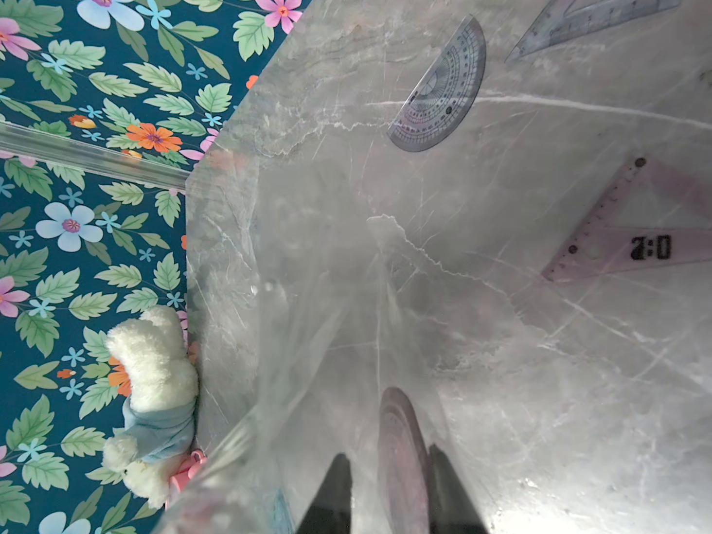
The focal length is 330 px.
How far does the arm still need to advance before the fingertips are even with the half-round protractor at 438,104?
a) 731 mm
b) 122 mm
c) 402 mm
d) 222 mm
=> d
I need to point straight at the half-round protractor at 438,104. How much left/right, how much up/down?
a) 43 mm to the left; 91 mm down
b) 43 mm to the left; 91 mm up
c) 43 mm to the right; 91 mm up
d) 43 mm to the right; 91 mm down
=> c
